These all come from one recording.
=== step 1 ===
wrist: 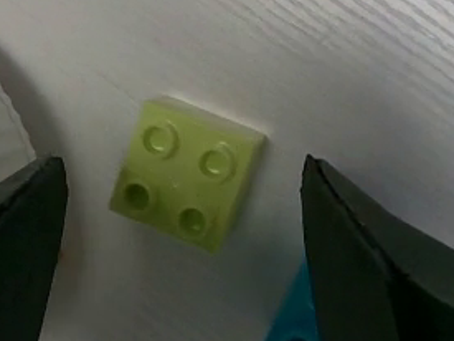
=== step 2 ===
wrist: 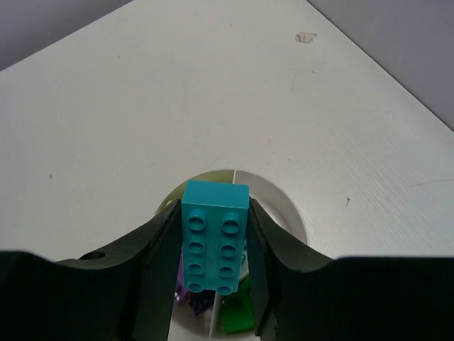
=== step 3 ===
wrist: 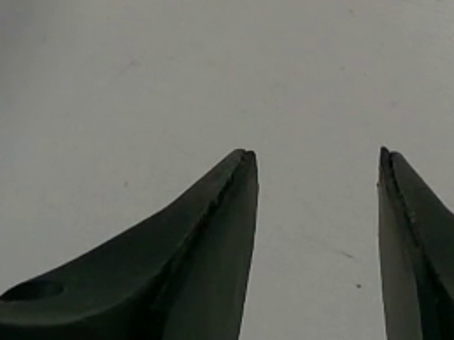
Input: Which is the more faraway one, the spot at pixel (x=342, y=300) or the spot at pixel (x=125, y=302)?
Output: the spot at pixel (x=342, y=300)
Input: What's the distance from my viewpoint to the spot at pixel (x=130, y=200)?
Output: about 46.6 centimeters
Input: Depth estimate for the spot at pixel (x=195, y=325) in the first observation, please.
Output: about 19.7 centimeters
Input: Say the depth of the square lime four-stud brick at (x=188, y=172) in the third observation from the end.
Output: about 17.1 centimeters
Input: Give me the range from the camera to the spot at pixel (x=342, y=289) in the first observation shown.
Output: about 11.0 centimeters
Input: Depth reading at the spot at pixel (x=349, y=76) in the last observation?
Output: about 35.8 centimeters
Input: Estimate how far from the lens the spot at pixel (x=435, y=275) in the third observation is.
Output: about 8.0 centimeters
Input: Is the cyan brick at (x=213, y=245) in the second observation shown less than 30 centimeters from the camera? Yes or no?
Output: yes
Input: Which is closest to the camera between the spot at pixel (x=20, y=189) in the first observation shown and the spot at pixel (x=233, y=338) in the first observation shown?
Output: the spot at pixel (x=20, y=189) in the first observation shown
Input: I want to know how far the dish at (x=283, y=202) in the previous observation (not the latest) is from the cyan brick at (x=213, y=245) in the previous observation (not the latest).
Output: about 13.6 centimeters
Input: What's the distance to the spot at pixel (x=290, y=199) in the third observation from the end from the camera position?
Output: about 18.4 centimeters
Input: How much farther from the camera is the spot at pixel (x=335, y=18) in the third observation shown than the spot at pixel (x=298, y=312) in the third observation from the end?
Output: 18.5 centimeters
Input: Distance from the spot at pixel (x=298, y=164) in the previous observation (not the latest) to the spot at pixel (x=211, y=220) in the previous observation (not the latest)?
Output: about 25.5 centimeters
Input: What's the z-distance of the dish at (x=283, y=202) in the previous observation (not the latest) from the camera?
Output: about 26.0 centimeters
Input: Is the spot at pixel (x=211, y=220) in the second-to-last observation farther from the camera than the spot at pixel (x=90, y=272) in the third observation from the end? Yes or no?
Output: no
